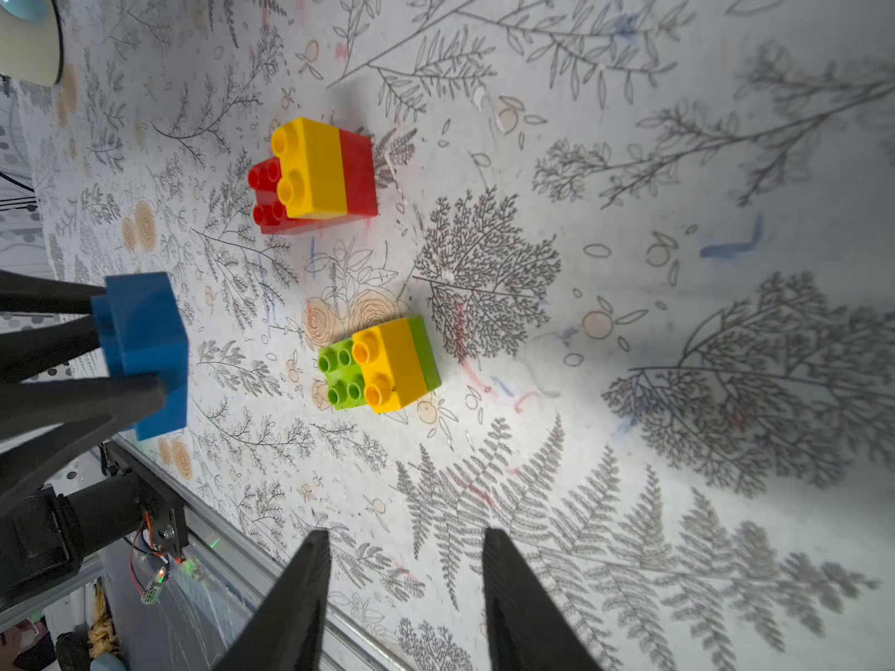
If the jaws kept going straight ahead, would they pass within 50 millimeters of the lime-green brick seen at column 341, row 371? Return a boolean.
True
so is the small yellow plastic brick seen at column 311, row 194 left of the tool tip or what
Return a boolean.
True
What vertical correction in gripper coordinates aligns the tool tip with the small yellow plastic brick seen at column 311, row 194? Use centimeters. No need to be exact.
Up: 7 centimeters.
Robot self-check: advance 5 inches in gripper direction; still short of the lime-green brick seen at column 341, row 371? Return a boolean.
False
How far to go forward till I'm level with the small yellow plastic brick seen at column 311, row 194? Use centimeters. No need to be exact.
8 centimeters.
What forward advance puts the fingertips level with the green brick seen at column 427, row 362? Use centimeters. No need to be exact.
8 centimeters.
